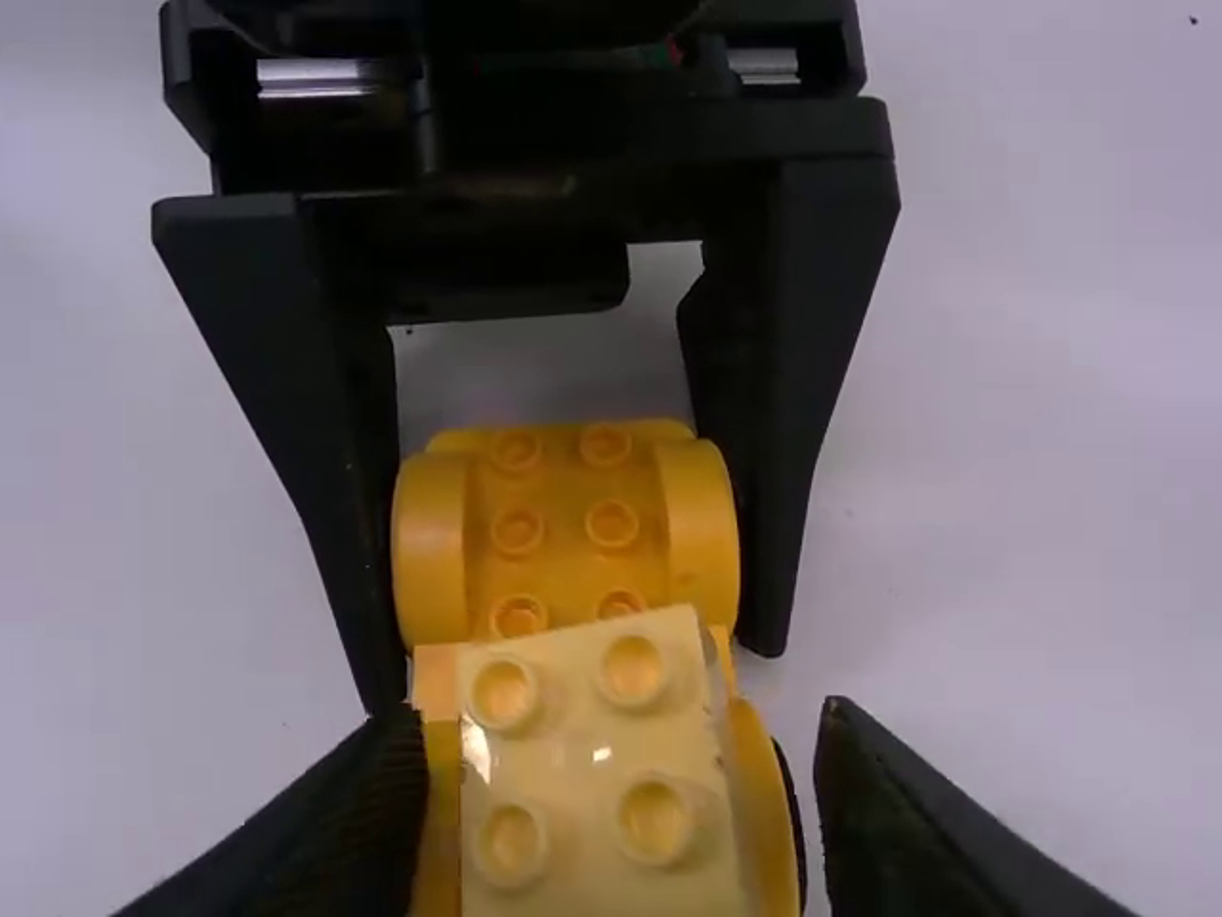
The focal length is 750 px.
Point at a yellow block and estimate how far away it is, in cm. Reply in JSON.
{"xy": [527, 530], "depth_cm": 12.4}
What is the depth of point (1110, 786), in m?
0.130
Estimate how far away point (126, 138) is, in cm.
21.5
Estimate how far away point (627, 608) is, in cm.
12.0
